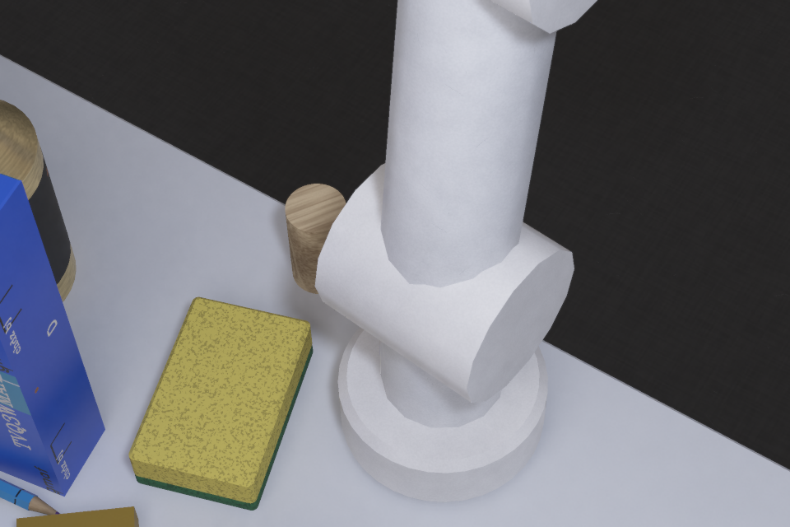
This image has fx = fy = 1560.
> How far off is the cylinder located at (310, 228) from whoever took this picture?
712 millimetres.
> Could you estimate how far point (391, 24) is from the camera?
1932 millimetres.
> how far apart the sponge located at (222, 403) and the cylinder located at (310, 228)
90 millimetres.
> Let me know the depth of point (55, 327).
626 millimetres.
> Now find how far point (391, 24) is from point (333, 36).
73 millimetres.
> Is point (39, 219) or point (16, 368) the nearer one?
Point (16, 368).
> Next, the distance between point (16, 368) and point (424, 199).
177 millimetres.
